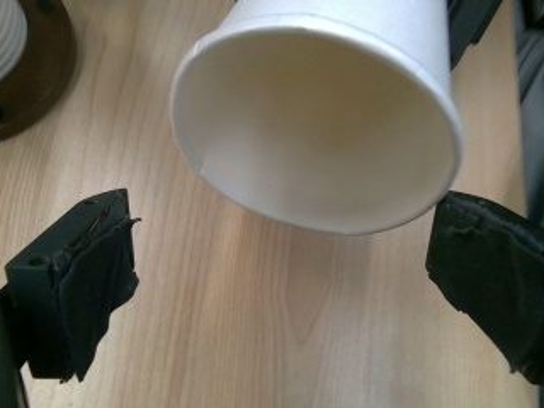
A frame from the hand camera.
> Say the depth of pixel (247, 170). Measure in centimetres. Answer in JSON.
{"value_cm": 10.5}
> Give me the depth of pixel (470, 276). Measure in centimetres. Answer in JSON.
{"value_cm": 8.1}
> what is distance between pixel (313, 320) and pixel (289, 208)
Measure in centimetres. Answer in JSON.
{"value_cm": 9.5}
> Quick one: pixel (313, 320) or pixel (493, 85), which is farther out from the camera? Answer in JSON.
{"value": "pixel (493, 85)"}
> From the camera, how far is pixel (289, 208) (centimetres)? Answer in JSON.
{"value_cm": 10.9}
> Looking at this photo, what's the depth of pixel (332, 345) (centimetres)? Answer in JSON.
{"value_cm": 18.3}
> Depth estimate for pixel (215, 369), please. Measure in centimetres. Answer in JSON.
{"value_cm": 16.8}
